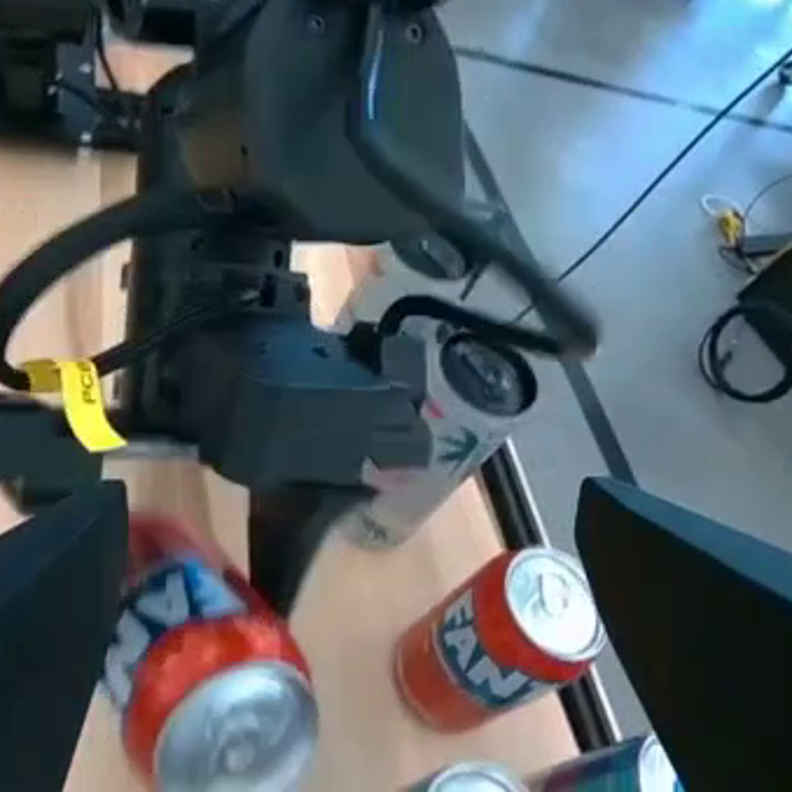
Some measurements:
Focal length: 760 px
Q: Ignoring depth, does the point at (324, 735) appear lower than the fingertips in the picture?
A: Yes.
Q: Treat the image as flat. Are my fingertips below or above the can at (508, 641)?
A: In the image, the fingertips are above the can at (508, 641).
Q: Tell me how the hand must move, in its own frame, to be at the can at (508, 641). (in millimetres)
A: 87 millimeters right, 181 millimeters down and 188 millimeters forward to get there.
